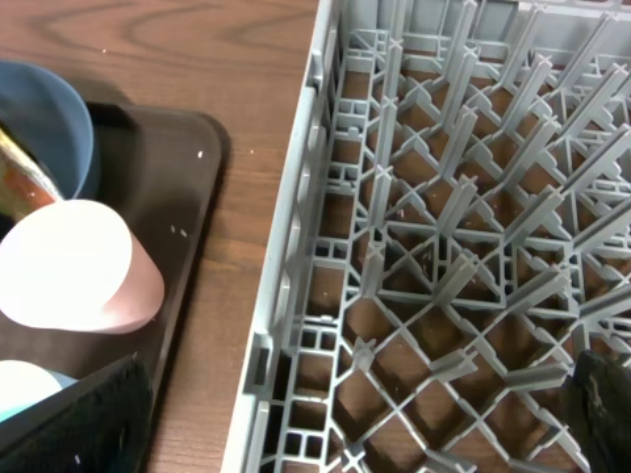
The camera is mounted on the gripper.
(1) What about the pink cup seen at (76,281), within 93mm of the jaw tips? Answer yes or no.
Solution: no
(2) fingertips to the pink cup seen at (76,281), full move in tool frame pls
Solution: left: 154mm / down: 50mm / forward: 130mm
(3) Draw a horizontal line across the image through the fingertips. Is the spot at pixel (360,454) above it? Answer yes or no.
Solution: no
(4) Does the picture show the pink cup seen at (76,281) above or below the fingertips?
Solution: above
